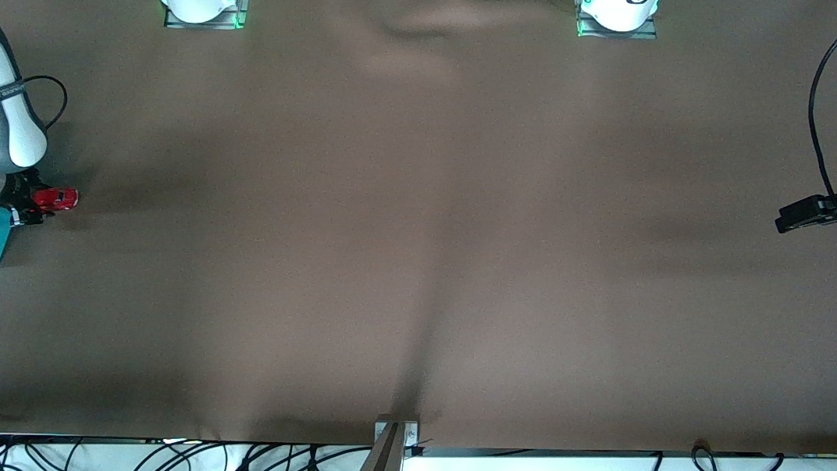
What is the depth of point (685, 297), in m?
1.044
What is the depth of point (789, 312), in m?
1.035
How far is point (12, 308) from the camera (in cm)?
103.6
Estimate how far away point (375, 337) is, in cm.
101.6
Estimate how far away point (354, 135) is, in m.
1.158
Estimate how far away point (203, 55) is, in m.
1.229
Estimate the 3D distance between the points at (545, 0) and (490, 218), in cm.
58.5
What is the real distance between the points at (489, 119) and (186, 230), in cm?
71.0
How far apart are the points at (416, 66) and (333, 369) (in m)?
0.706
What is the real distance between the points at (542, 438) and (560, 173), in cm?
54.2
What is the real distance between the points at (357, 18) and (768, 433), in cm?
123.3
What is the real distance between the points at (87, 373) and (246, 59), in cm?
75.2
